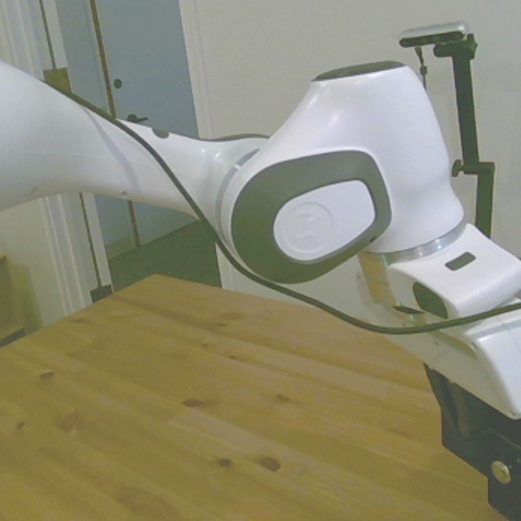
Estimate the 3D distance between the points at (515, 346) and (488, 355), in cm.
1.9
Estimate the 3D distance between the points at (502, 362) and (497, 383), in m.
0.018
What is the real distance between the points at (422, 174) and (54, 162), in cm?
25.1
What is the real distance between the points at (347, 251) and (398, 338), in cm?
17.0
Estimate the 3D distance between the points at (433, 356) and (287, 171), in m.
0.209
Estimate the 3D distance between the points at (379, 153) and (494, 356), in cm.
15.1
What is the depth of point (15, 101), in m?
0.348
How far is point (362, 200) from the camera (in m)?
0.384
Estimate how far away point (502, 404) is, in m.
0.402
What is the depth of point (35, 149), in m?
0.369
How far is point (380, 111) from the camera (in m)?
0.391
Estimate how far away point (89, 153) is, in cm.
44.2
